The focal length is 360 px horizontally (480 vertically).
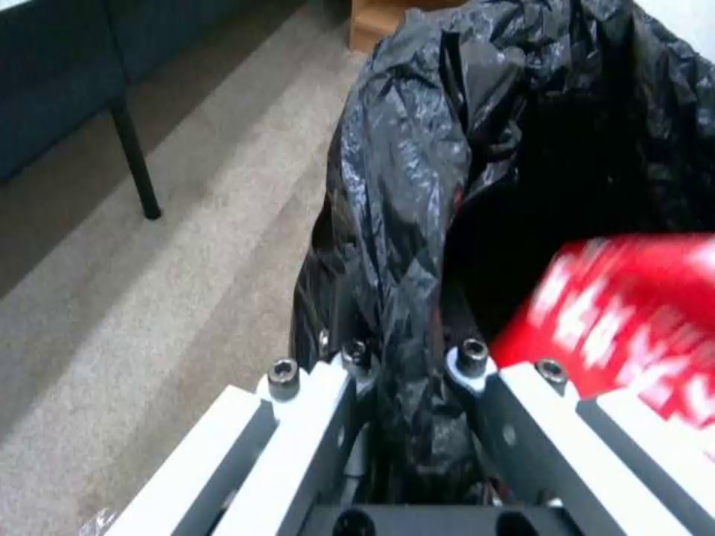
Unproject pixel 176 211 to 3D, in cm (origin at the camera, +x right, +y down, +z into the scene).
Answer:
(-33.0, -7.4, 66.4)

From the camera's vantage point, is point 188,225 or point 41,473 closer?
point 41,473

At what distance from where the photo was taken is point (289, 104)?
0.885 meters

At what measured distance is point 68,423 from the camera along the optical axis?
45.6 cm

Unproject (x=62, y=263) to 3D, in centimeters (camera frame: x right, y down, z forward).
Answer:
(-47.3, -0.2, 58.1)

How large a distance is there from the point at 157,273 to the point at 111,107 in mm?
197

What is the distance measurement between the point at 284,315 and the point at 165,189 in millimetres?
322

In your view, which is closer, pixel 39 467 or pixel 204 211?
pixel 39 467

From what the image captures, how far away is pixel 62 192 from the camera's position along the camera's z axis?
65.8 cm

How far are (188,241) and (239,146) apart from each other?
0.225m

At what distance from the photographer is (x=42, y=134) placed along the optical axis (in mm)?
416

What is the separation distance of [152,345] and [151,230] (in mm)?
184

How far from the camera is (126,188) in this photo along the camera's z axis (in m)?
0.680

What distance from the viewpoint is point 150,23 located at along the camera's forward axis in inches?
20.41

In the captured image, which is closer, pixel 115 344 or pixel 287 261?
pixel 115 344

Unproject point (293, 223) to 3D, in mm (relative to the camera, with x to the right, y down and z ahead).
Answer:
(-118, -59, 680)

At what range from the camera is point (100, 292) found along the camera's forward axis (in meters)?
0.559

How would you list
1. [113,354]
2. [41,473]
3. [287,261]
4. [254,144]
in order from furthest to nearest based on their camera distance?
[254,144]
[287,261]
[113,354]
[41,473]

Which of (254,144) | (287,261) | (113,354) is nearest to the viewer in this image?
(113,354)

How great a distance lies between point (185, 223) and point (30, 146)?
25.6cm

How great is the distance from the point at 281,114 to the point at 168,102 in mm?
260

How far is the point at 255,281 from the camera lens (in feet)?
1.975

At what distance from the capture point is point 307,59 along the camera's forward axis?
3.318 feet
